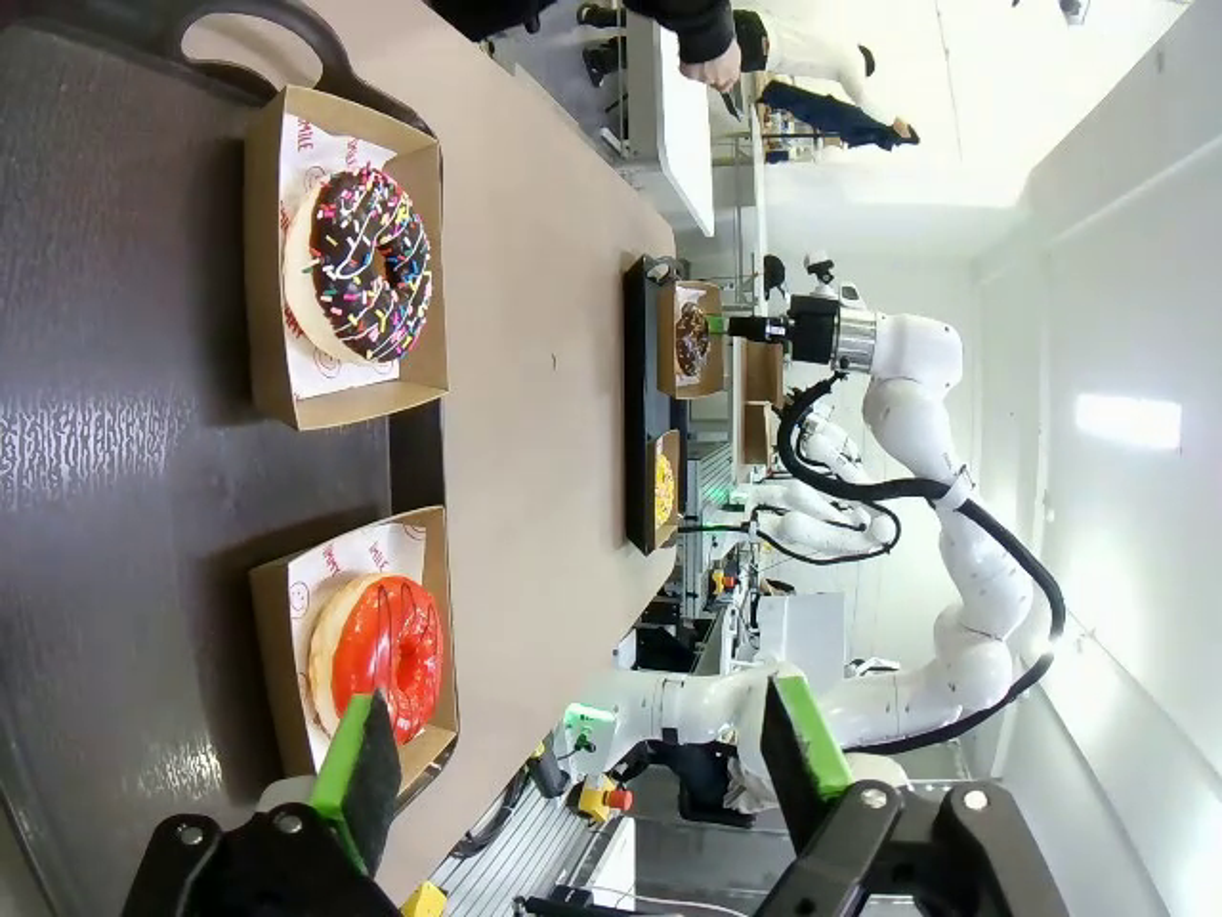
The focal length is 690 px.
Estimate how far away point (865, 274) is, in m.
4.163
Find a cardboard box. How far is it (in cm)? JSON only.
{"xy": [669, 444], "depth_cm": 95.8}
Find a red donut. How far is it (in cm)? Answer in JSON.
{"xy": [375, 640], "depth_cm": 31.5}
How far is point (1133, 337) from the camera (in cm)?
213.1
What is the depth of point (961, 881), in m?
0.080
